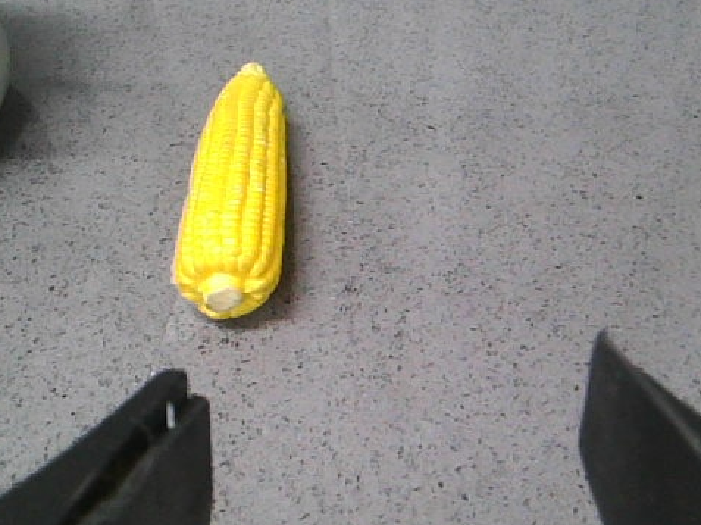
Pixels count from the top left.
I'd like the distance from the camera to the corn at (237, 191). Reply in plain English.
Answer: The picture puts the corn at (237, 191) at a depth of 334 mm.
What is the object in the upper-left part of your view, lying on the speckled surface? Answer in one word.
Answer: Corn
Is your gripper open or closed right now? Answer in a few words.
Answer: It is open
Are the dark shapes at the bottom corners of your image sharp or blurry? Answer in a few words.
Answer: Blurry and out of focus
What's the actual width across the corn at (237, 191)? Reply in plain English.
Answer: The width across the corn at (237, 191) works out to 47 mm.
